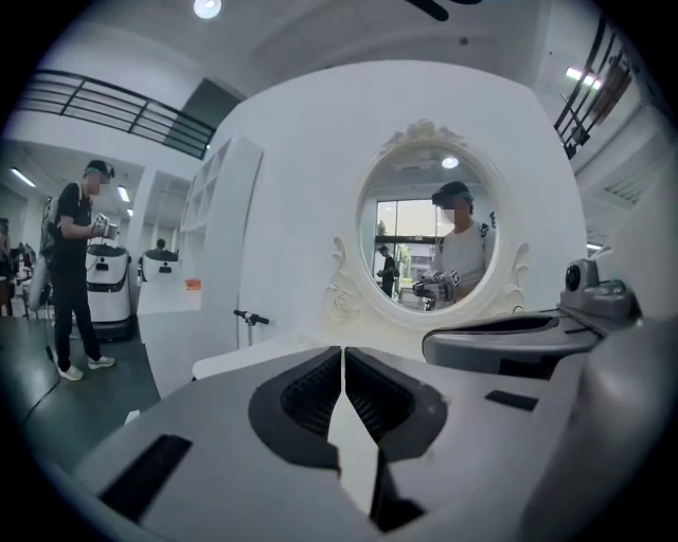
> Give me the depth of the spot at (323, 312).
Roughly 23.2 in.
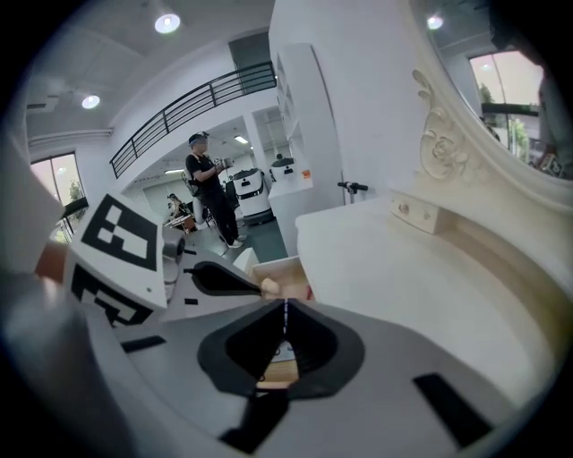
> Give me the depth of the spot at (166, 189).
Roughly 143.1 in.
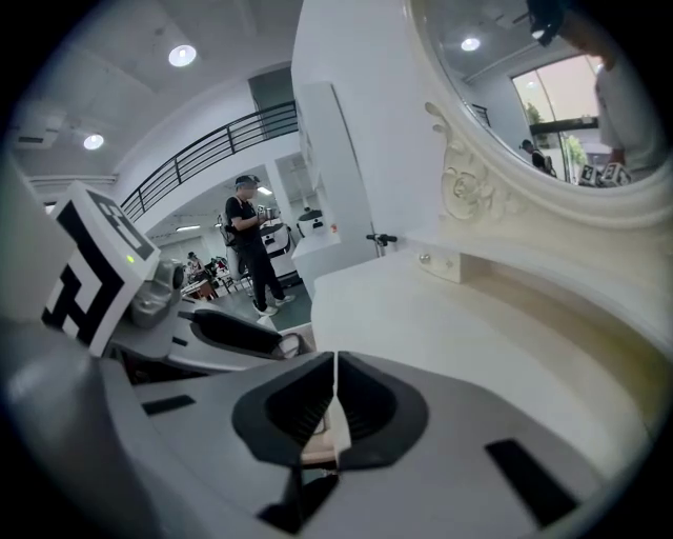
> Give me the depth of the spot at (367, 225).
Roughly 42.1 in.
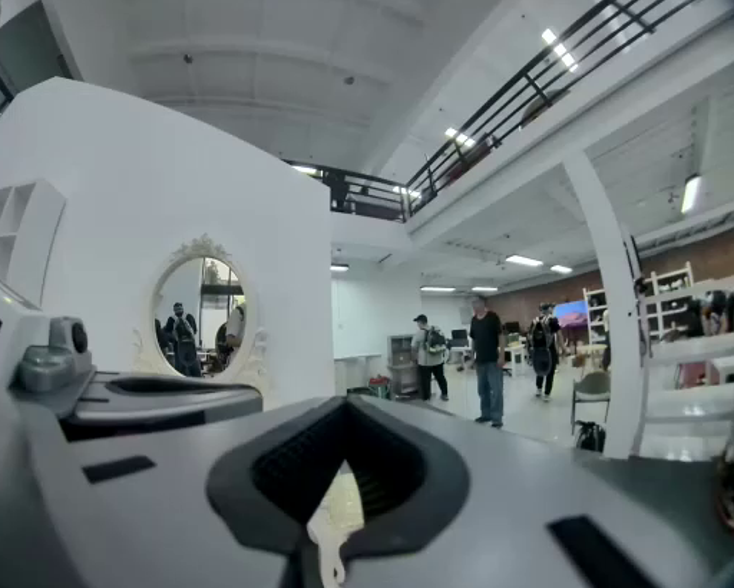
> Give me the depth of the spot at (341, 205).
Roughly 132.2 in.
